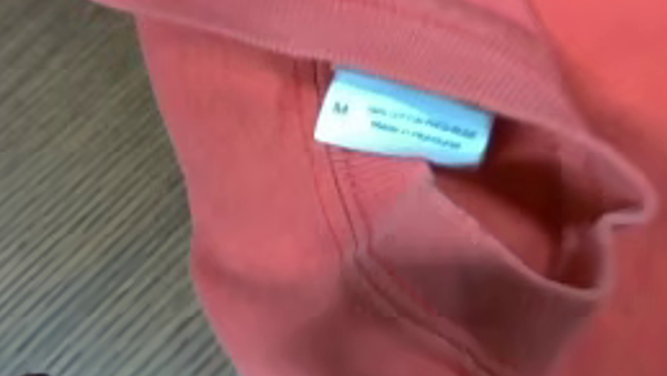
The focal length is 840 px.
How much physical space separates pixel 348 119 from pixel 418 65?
0.057ft

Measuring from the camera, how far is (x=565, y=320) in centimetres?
15.7

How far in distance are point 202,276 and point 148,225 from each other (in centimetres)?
2.4

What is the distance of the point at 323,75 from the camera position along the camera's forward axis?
0.565 feet

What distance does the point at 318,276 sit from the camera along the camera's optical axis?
16.1 centimetres

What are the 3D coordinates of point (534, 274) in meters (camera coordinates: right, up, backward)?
(0.038, -0.016, -0.156)

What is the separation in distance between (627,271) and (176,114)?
0.097 meters

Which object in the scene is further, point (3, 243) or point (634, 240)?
point (3, 243)

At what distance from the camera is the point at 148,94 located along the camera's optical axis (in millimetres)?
192

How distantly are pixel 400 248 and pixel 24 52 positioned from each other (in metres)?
0.099

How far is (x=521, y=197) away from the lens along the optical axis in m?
0.170

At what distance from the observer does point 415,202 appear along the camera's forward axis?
16.1 cm

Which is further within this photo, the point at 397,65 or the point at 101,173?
the point at 101,173

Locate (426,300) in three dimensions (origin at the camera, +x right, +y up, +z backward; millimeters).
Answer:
(18, -21, -159)

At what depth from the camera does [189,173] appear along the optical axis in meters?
0.175

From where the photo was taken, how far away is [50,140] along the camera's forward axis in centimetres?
19.3

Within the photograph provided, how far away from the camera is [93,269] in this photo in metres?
0.185

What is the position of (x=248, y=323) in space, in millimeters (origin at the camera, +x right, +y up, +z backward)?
(-15, -25, -162)

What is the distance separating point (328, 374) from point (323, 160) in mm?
40

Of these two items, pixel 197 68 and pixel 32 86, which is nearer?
pixel 197 68

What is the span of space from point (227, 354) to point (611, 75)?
0.097 meters
